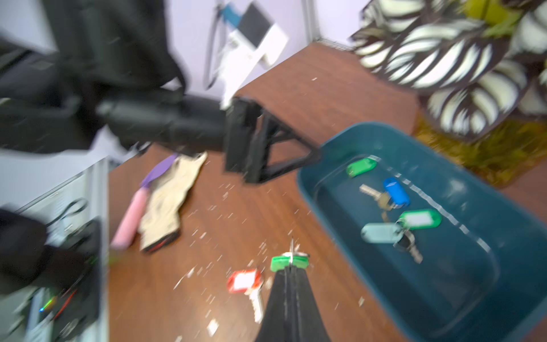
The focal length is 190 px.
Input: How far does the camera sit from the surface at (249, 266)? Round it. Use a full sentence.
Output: In this image, the depth of the surface at (249, 266) is roughly 29 cm.
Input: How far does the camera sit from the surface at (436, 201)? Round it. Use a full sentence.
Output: In this image, the depth of the surface at (436, 201) is roughly 26 cm.
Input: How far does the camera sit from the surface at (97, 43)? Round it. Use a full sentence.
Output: In this image, the depth of the surface at (97, 43) is roughly 13 cm.
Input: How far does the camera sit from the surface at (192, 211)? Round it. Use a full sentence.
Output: In this image, the depth of the surface at (192, 211) is roughly 37 cm.
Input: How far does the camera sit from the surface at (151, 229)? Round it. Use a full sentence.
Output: In this image, the depth of the surface at (151, 229) is roughly 36 cm.
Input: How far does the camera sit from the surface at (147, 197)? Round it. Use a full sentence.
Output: In this image, the depth of the surface at (147, 197) is roughly 41 cm.
